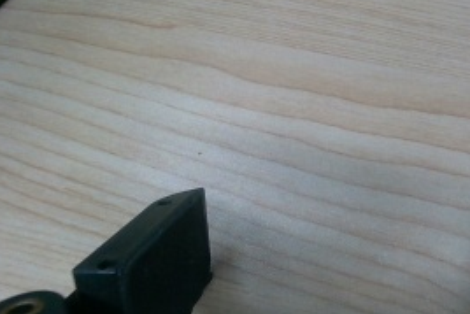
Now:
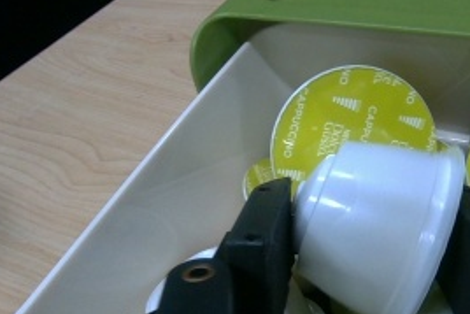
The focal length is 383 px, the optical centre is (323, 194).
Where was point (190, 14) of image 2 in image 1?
out of view
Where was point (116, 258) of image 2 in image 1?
out of view
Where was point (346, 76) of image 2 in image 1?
out of view
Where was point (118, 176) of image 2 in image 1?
out of view
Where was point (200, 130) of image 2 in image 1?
out of view
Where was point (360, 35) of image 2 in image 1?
out of view
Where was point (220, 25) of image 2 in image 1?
out of view
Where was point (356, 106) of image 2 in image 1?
out of view
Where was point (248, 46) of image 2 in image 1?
out of view
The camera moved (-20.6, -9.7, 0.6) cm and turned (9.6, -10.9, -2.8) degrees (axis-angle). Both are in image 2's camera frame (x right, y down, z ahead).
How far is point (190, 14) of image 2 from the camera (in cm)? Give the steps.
Same point in image 1: out of view, so can't triangulate
Depth ≈ 41.0 cm
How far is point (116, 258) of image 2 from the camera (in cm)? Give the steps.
Same point in image 1: out of view, so can't triangulate
Depth ≈ 9.6 cm
